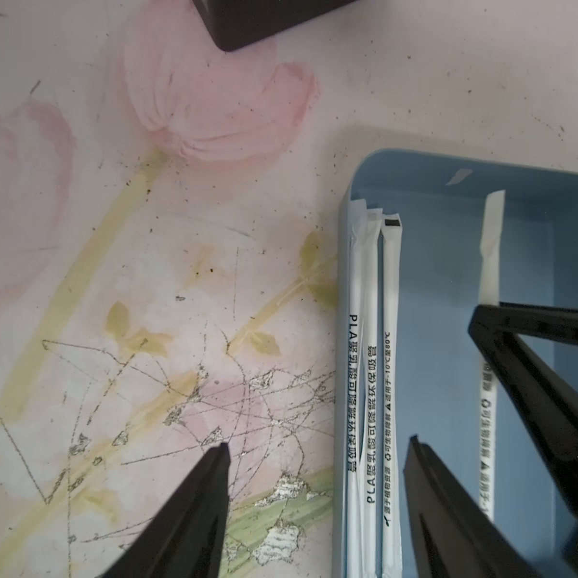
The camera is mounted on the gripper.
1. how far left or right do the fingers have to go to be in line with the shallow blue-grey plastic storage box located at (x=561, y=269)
right by 17.6 cm
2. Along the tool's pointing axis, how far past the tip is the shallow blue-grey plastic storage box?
15.2 cm
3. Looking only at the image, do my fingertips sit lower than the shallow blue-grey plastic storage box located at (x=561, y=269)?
yes
